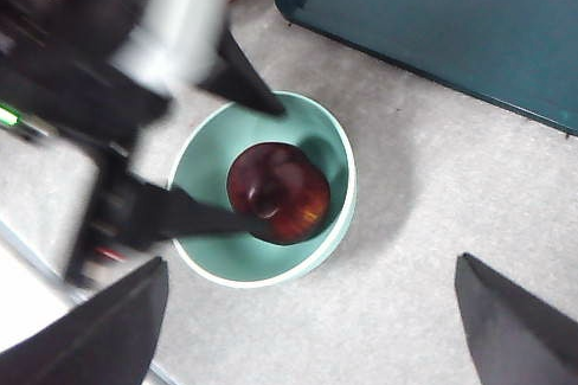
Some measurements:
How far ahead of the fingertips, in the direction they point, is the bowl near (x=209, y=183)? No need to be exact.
Looking down the gripper's axis, the fingertips are behind the bowl near (x=209, y=183) by 0.22 m.
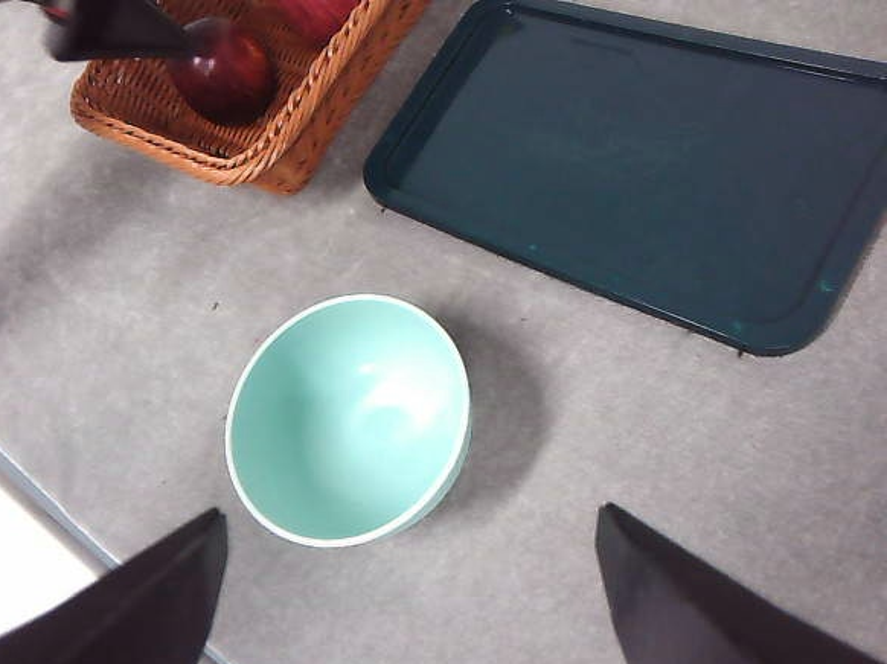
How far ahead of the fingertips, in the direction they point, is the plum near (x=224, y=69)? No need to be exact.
Looking down the gripper's axis, the fingertips are behind the plum near (x=224, y=69) by 0.36 m.
